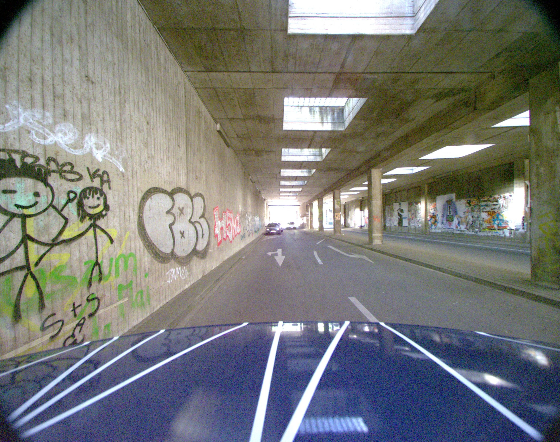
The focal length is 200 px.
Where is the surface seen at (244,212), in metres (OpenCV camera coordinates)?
(-2.26, -0.68, 12.09)

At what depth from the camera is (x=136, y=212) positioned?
2930 mm

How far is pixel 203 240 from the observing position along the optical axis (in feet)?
18.2

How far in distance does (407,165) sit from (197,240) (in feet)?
41.4

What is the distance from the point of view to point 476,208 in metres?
13.3

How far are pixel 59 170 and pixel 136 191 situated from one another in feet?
3.46

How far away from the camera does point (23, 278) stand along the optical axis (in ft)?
5.27

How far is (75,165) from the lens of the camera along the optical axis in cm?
210

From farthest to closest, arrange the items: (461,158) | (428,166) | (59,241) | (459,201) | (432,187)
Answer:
(432,187)
(459,201)
(428,166)
(461,158)
(59,241)

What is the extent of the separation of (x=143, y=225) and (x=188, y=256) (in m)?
1.64

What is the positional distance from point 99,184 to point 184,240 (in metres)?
2.21

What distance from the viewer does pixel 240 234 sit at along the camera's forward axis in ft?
35.0

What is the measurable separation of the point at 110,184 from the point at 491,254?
42.2 feet

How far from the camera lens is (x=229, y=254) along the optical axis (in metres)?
8.29

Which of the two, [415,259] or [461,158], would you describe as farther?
[461,158]

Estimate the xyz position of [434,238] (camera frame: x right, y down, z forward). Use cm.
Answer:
(1204, 118, 1547)

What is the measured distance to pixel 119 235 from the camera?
2.63m

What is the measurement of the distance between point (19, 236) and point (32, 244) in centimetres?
13

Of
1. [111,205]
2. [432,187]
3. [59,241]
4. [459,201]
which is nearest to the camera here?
[59,241]

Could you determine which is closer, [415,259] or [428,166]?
[415,259]

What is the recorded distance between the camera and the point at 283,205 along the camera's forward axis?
4511cm

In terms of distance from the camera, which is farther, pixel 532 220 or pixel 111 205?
pixel 532 220

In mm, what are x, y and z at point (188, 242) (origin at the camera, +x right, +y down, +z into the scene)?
(-2175, 442, 4630)
